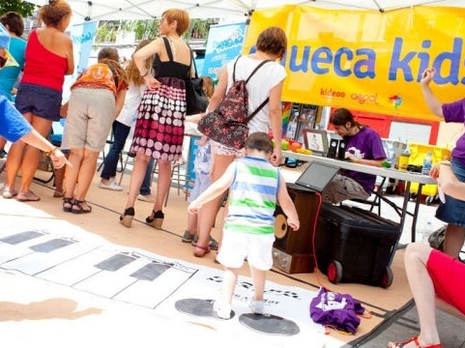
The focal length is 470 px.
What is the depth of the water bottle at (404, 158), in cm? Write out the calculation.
Endpoints: (406, 144), (400, 170)
Actual span ≈ 25.6 cm
Span in pixels = sqrt((406 - 400)^2 + (170 - 144)^2) = 27 px
Distance from the camera = focal length * actual span / span in pixels = 470 * 25.6 / 27 = 445.6 cm
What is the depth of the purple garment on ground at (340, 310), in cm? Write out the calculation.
Endpoints: (309, 304), (360, 319)
Actual span ≈ 31.6 cm
Span in pixels = sqrt((360 - 309)^2 + (319 - 304)^2) = 53 px
Distance from the camera = focal length * actual span / span in pixels = 470 * 31.6 / 53 = 280.2 cm
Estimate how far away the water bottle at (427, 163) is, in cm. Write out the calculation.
Endpoints: (430, 151), (425, 174)
Actual span ≈ 20.2 cm
Span in pixels = sqrt((430 - 425)^2 + (174 - 151)^2) = 24 px
Distance from the camera = focal length * actual span / span in pixels = 470 * 20.2 / 24 = 395.6 cm
